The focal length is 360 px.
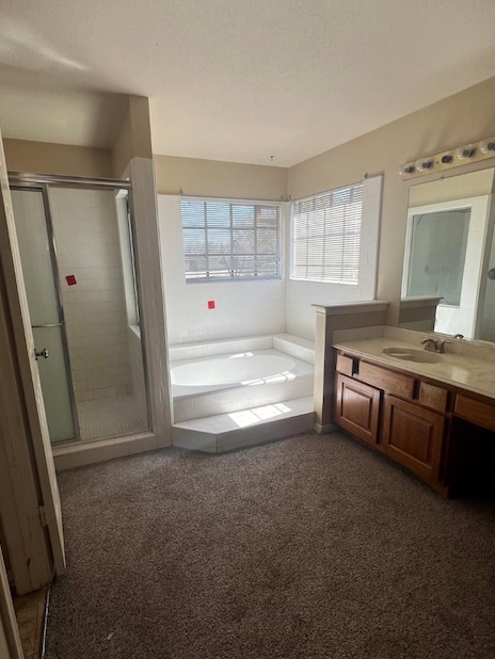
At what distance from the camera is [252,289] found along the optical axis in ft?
14.8

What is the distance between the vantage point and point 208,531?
1910 mm

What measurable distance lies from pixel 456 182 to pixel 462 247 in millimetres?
450

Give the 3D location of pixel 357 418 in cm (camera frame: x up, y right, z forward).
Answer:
(-68, 84, 269)

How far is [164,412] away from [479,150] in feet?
9.08

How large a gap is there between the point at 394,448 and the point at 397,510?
0.45 meters

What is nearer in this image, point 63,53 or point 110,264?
point 63,53

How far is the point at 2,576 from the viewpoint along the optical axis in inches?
34.7

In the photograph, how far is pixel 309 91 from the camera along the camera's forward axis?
8.04ft

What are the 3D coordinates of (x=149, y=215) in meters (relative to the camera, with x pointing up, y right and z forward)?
(0.76, -0.66, 2.51)

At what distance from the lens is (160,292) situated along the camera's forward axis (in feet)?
8.59

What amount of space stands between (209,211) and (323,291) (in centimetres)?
157

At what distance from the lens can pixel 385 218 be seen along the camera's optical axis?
10.1 feet

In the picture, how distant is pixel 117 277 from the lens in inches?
144

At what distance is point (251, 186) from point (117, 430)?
3055 millimetres

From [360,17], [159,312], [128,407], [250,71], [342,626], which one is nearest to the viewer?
[342,626]

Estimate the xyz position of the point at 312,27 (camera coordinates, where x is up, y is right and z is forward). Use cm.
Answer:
(144, 31, 181)

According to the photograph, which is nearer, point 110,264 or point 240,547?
point 240,547

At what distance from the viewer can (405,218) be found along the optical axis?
9.50 feet

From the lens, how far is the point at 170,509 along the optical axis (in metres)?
2.10

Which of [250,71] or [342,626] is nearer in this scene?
[342,626]

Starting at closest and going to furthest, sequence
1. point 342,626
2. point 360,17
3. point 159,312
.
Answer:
point 342,626, point 360,17, point 159,312

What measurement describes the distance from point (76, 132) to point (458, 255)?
124 inches
